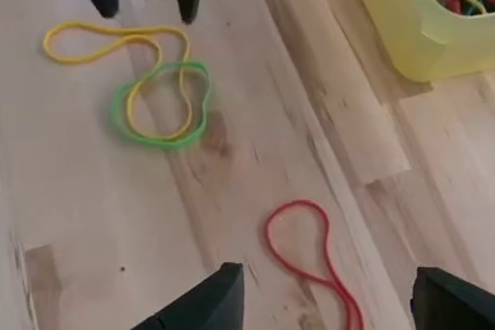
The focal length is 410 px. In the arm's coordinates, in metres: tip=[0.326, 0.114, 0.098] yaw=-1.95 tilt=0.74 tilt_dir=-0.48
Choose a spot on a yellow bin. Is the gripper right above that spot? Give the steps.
Yellow bin: pixel (442, 44)
Spot straight below the gripper: (295, 320)
Gap right in the picture ≈ 0.079 m
Gap up in the picture ≈ 0.149 m
Picture right, in the arm's axes = (cos(yaw), sin(yaw)) = (cos(-1.95), sin(-1.95)) = (-0.370, -0.929)
Picture up, in the arm's axes = (-sin(yaw), cos(yaw)) = (0.929, -0.370)
Move = gap right · picture right + gap up · picture up = 0.079 · (-0.370, -0.929) + 0.149 · (0.929, -0.370) = (0.109, -0.129) m
Goal = tip + move = (0.326, 0.114) + (0.109, -0.129) = (0.435, -0.015) m
Length of the move = √(0.109² + (-0.129)²) = 0.169 m
Lined up (within 0.02 m)? 0.169 ≥ 0.02, so no
